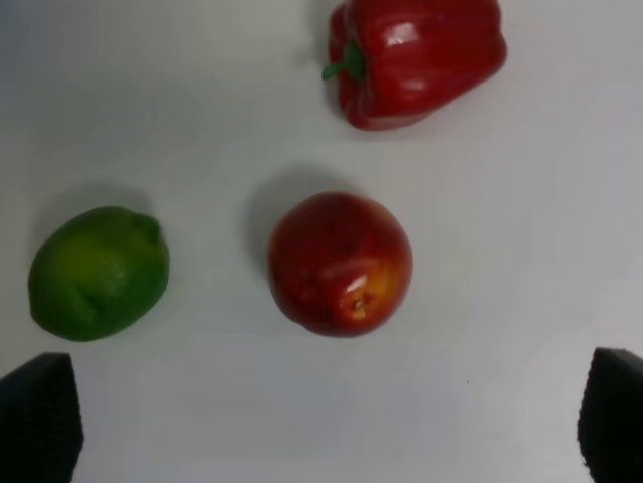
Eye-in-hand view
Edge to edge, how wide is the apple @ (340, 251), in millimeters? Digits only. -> 72
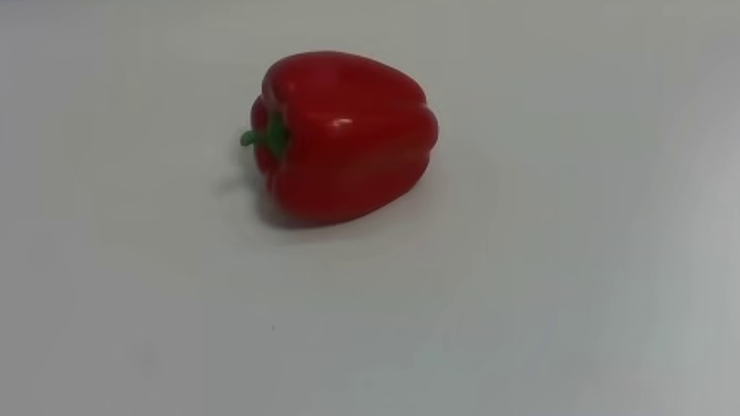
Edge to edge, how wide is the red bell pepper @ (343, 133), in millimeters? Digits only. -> 91
